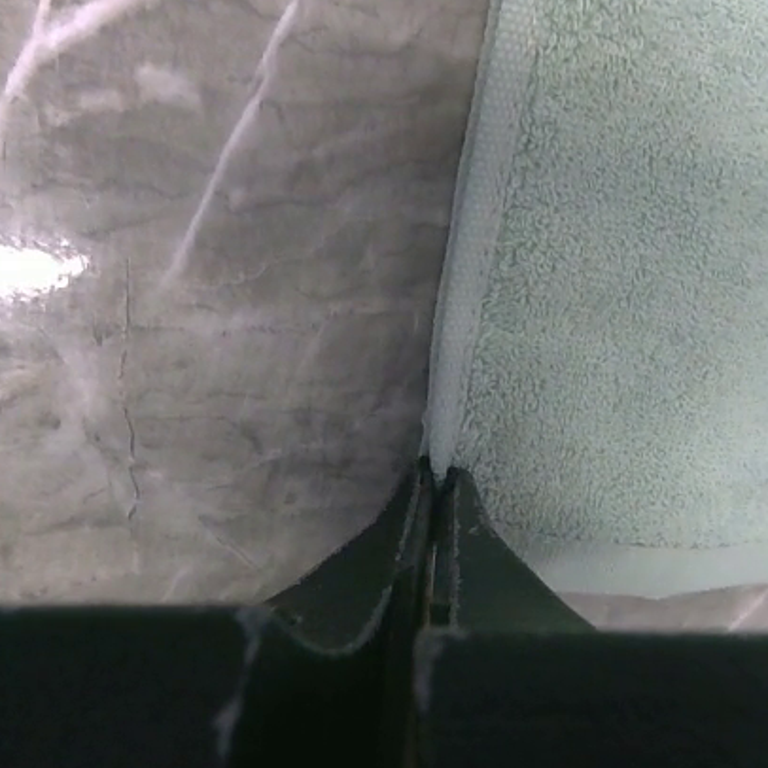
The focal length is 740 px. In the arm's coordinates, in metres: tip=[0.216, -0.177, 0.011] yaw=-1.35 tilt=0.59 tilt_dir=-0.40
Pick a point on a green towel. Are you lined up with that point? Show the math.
Green towel: pixel (759, 343)
Going straight down, the gripper lands at: (440, 480)
Gap right in the picture ≈ 0.070 m
Gap up in the picture ≈ 0.023 m
Picture right, in the arm's axes = (cos(yaw), sin(yaw)) = (cos(-1.35), sin(-1.35)) = (0.219, -0.976)
Picture up, in the arm's axes = (-sin(yaw), cos(yaw)) = (0.976, 0.219)
Move = gap right × picture right + gap up × picture up = 0.070 × (0.219, -0.976) + 0.023 × (0.976, 0.219) = (0.038, -0.063) m
New position = tip + move = (0.216, -0.177) + (0.038, -0.063) = (0.254, -0.240) m
Distance to move = √(0.038² + (-0.063)²) = 0.074 m
Lined up (within 0.02 m)? 0.074 ≥ 0.02, so no
